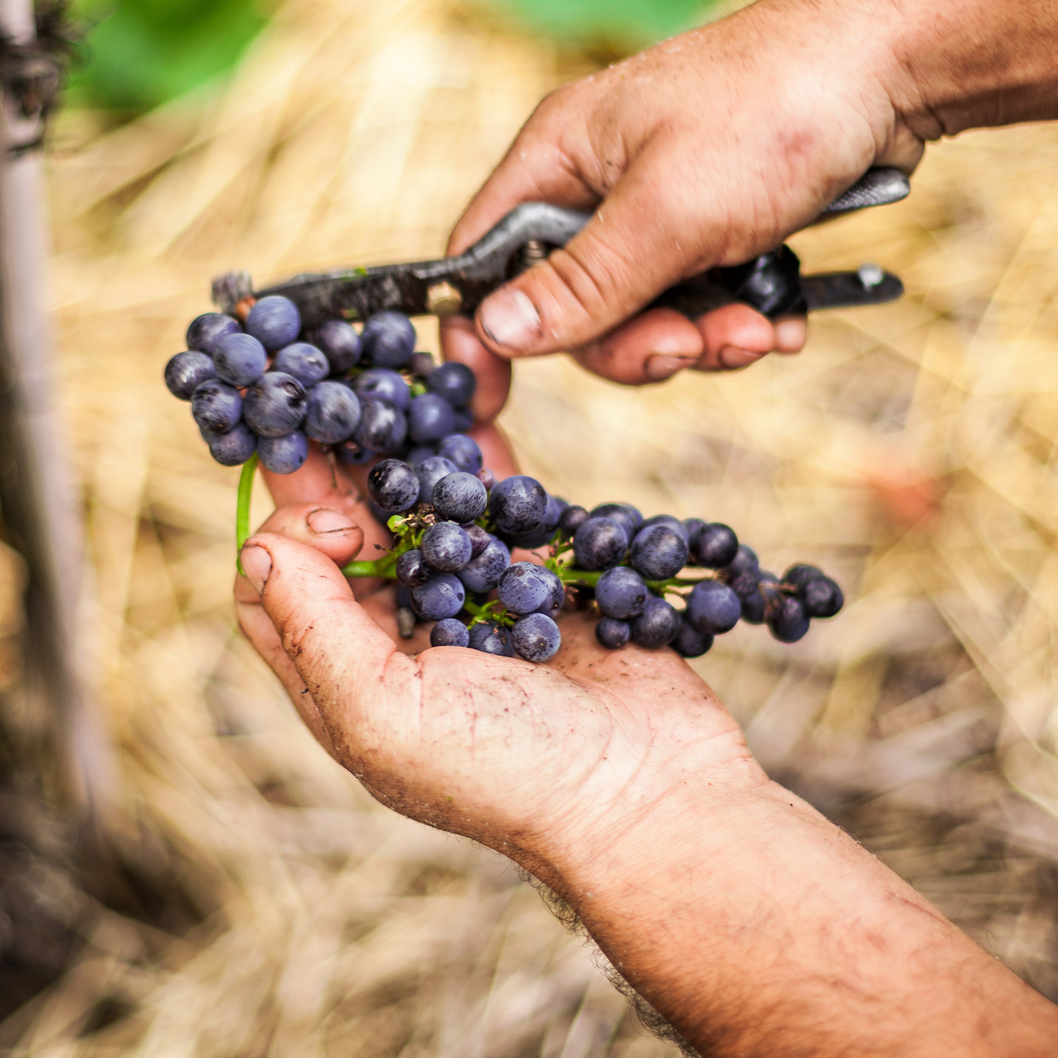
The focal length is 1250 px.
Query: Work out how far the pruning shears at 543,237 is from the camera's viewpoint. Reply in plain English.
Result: I'd estimate 14.9 inches.
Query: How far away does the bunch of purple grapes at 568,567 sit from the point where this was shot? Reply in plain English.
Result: About 13.8 inches from the camera.
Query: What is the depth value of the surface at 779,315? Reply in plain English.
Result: The depth is 15.5 inches.
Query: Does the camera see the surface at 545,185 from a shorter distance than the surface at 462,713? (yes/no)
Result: no
